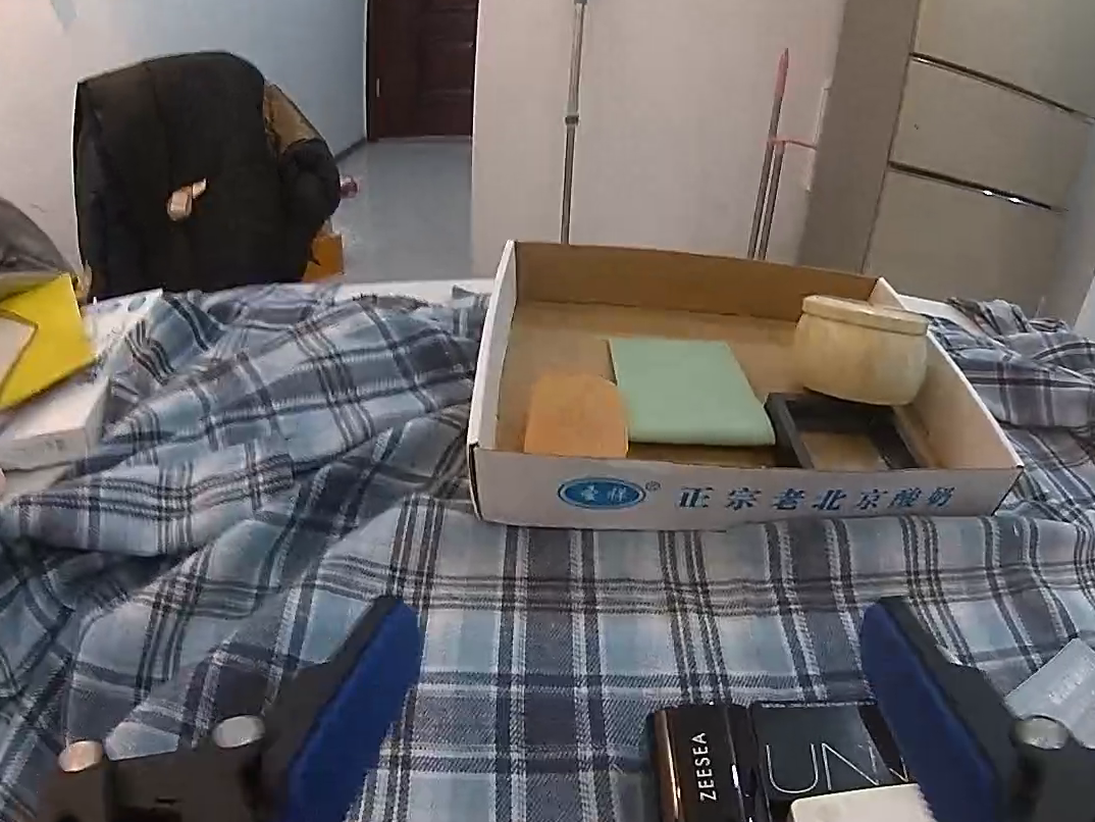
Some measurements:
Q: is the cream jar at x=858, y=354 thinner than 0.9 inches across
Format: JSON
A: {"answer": false}
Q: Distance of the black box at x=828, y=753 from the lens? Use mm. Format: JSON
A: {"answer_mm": 159}
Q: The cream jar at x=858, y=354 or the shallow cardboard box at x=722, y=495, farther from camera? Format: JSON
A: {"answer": "cream jar"}
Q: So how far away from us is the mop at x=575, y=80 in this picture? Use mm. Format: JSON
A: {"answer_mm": 1417}
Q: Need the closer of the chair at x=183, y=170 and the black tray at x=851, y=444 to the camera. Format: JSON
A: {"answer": "black tray"}
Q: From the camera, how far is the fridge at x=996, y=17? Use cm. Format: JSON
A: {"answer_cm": 93.0}
